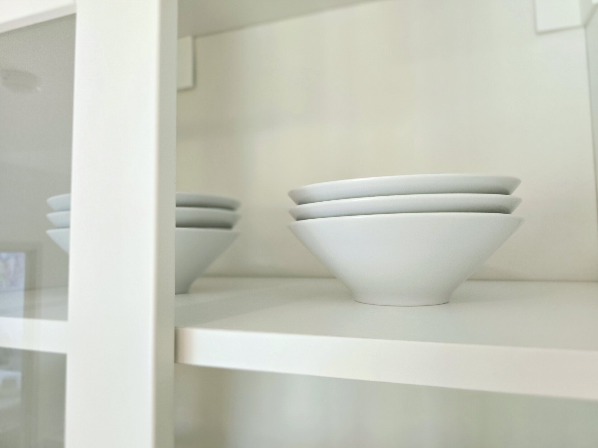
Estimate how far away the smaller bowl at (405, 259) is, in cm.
30.9
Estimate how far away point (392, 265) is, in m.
0.279
